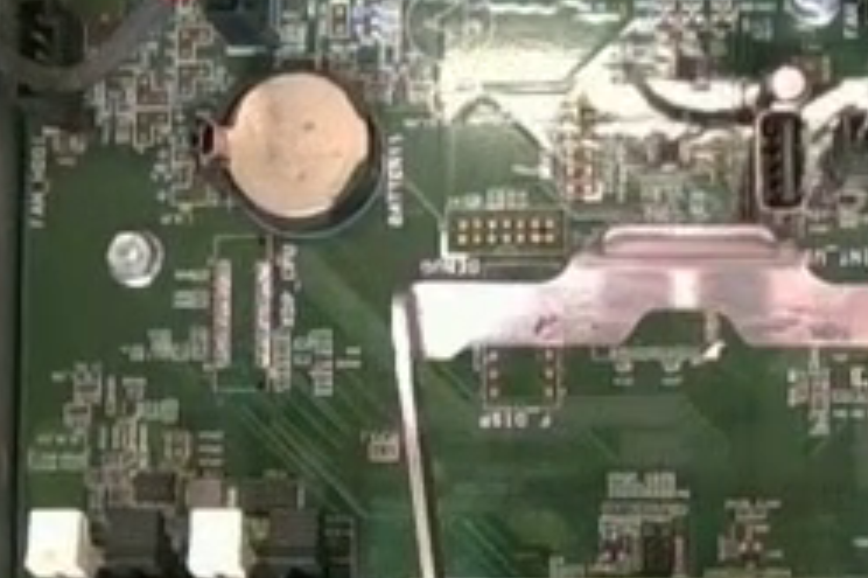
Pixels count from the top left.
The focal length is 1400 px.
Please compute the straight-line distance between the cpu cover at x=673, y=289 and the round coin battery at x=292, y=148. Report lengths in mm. Around 55 mm.
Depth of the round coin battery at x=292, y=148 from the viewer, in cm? It's roughly 18.7 cm from the lens.
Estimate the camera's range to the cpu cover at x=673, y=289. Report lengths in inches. Maybe 7.1 in.
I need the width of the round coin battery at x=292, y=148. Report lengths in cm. About 2.0 cm, judging by the image.
